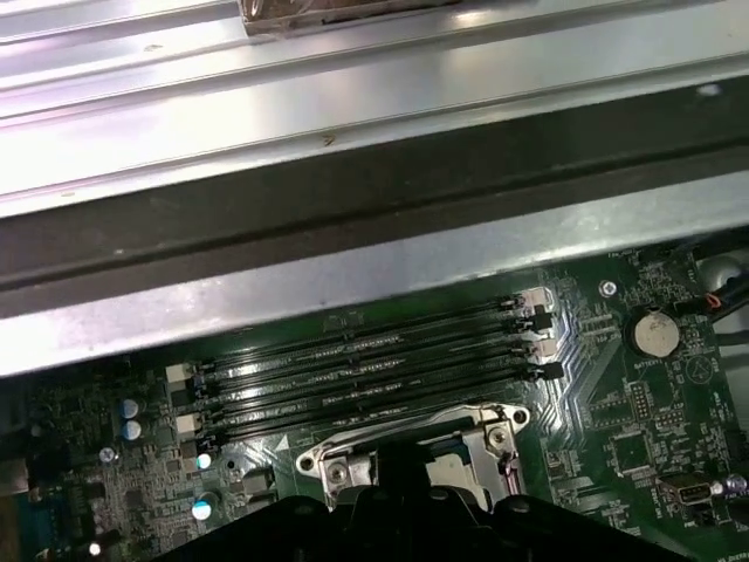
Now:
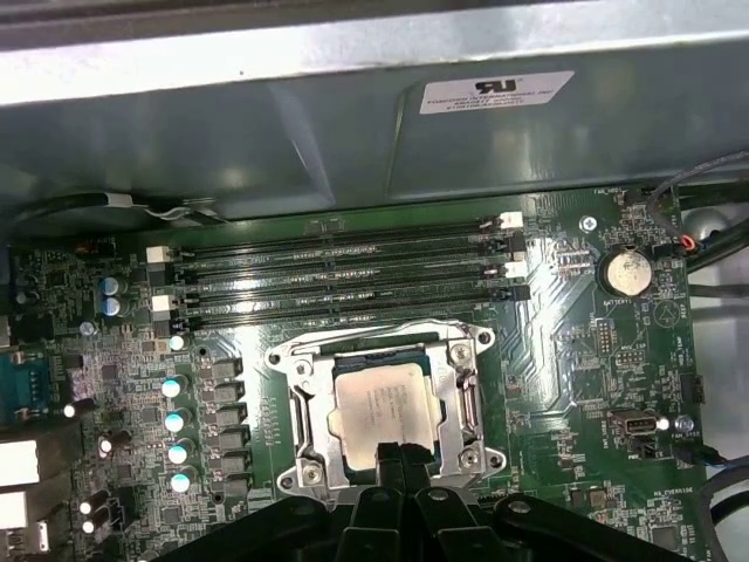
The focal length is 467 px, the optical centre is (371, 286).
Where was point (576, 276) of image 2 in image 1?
[603, 342]
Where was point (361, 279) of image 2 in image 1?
[387, 370]
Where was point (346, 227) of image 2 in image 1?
[367, 319]
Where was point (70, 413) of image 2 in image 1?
[96, 551]
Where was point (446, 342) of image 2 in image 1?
[482, 427]
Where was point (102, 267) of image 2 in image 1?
[118, 387]
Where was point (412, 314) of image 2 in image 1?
[443, 401]
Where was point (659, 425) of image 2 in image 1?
[713, 490]
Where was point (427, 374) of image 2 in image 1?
[467, 462]
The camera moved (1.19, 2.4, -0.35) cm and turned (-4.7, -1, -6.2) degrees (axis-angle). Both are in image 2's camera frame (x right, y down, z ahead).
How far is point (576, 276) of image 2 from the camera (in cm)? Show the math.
Match in image 1: (603, 342)
Lens distortion: small
Without the rotation = (603, 342) rotated by (4.7, 1, 6.2) degrees = (606, 329)
Disparity in y = 329 - 276 = 53 px
Pixels from centre = 329 - 286 = 43 px
Depth = (focal length * move down - pixels from centre * move ahead) / disparity = (467 * 2.4 - 43 * (-0.35)) / 53 = (1120.8 - (-15.05)) / 53 = 1135.85 / 53 = 21.4 cm
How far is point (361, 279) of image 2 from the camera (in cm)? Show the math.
Match in image 1: (387, 370)
Lens distortion: small
Without the rotation = (387, 370) rotated by (4.7, 1, 6.2) degrees = (388, 333)
Disparity in y = 333 - 279 = 54 px
Pixels from centre = 333 - 286 = 47 px
Depth = (focal length * move down - pixels from centre * move ahead) / disparity = (467 * 2.4 - 47 * (-0.35)) / 54 = (1120.8 - (-16.45)) / 54 = 1137.25 / 54 = 21.1 cm
